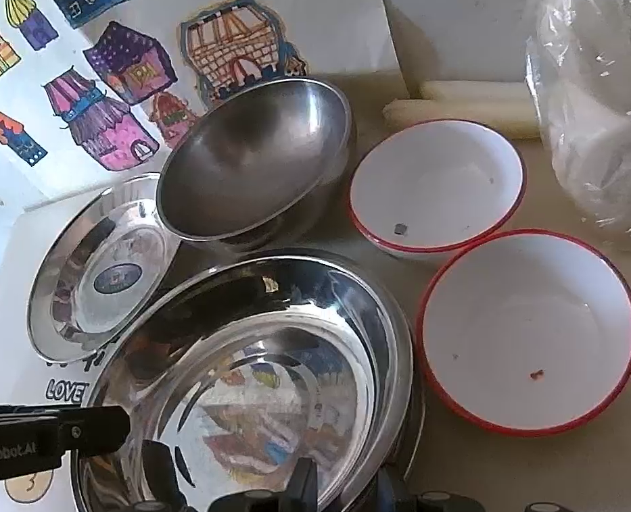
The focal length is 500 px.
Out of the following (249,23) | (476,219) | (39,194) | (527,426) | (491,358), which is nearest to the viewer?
(527,426)

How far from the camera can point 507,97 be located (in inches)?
10.73

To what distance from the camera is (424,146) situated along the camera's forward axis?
26.4 centimetres

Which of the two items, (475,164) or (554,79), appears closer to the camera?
(554,79)

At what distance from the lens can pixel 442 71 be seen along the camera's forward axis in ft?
0.958

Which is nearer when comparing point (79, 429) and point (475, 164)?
point (79, 429)

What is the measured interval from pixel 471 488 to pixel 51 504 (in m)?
0.265

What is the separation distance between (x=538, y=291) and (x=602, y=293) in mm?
33

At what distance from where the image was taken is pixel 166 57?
1.049 ft

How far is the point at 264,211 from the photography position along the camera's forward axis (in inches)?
11.15

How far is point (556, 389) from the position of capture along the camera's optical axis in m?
0.188

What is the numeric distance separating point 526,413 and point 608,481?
0.151 ft

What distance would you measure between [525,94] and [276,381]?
0.704 feet

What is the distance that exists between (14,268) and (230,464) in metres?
0.388

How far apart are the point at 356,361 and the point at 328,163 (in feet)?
0.375

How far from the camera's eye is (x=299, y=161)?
0.290 metres

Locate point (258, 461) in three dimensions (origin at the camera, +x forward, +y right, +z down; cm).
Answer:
(18.4, -2.3, 8.0)

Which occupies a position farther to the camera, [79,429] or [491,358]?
[491,358]

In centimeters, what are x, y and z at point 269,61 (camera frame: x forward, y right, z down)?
(31.1, -3.1, -12.9)

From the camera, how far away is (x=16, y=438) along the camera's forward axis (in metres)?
0.140

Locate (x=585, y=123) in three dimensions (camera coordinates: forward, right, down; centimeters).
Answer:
(18.2, 10.9, -6.0)

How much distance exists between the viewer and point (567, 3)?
0.490 feet

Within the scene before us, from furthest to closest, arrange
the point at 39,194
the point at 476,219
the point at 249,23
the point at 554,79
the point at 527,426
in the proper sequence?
the point at 39,194, the point at 249,23, the point at 476,219, the point at 554,79, the point at 527,426
